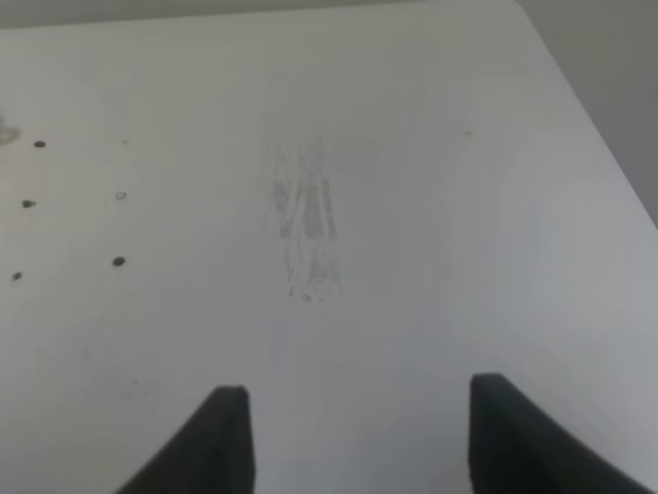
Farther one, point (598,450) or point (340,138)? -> Point (340,138).
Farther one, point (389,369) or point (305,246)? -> Point (305,246).
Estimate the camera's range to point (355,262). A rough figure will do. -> 45 centimeters.
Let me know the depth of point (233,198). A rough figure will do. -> 49 centimeters.
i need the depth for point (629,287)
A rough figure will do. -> 43 centimeters.
